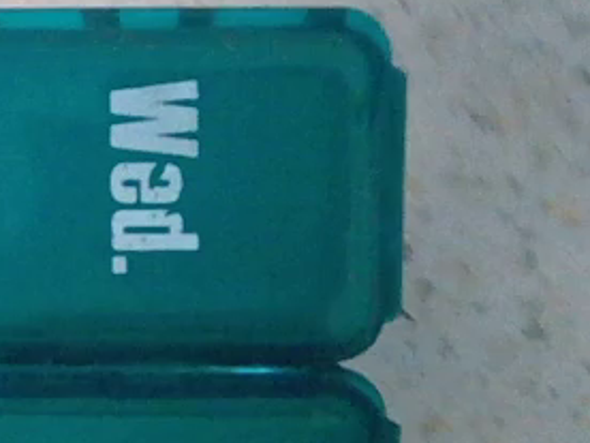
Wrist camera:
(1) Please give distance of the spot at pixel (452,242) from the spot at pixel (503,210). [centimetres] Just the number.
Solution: 1.0
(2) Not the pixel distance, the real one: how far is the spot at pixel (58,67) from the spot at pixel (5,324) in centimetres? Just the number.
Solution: 2.1
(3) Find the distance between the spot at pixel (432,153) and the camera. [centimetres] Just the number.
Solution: 14.8
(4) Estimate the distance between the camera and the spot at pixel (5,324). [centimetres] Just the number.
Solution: 6.6
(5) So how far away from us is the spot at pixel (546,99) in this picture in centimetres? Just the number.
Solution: 14.8
